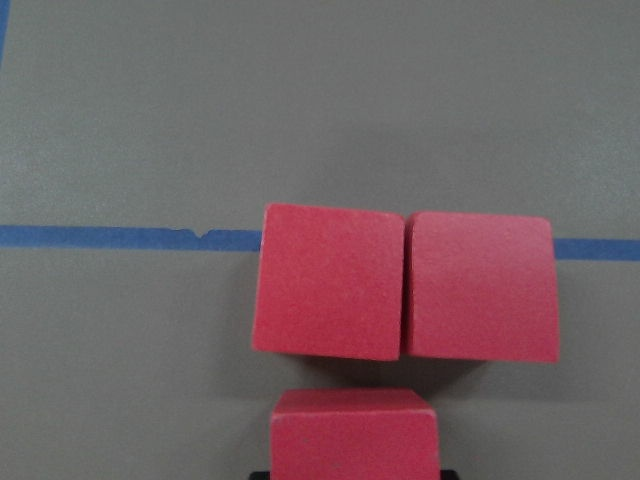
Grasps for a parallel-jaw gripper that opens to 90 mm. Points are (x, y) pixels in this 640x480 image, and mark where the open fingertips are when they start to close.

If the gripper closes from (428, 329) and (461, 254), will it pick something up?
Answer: No

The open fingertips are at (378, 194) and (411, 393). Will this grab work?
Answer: Yes

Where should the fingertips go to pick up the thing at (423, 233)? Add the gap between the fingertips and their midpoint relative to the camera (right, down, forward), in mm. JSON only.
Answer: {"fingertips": [[389, 384], [391, 202]], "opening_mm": 74, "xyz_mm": [29, 20, 190]}

